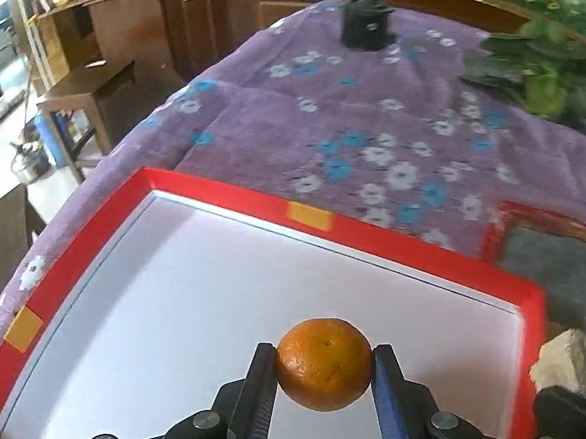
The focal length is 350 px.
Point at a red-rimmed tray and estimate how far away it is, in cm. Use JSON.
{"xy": [430, 264], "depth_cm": 18.5}
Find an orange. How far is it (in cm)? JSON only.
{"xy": [323, 363], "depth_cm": 10.7}
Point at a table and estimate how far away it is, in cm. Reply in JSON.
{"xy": [384, 139], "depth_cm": 27.3}
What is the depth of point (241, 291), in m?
0.19
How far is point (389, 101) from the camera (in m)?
0.31
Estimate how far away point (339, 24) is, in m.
0.42
